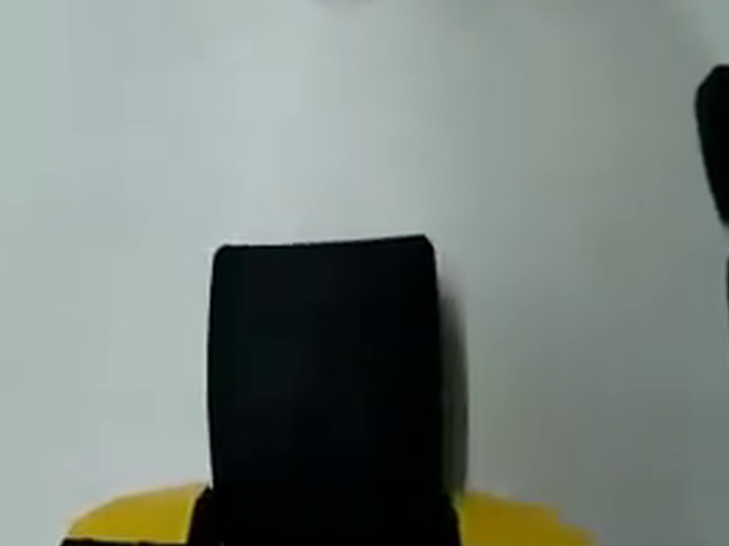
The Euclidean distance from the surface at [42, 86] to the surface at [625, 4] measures 21.8 centimeters.
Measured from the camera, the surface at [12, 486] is 14.2 centimeters away.
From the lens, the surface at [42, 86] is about 18.5 centimeters away.
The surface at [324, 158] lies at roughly 16.8 centimeters from the camera.
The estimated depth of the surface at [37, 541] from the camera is 13.6 centimeters.
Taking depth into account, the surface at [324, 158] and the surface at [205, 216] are 3.9 centimeters apart.
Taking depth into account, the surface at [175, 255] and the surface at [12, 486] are 8.7 centimeters apart.
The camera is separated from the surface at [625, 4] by 18.1 centimeters.
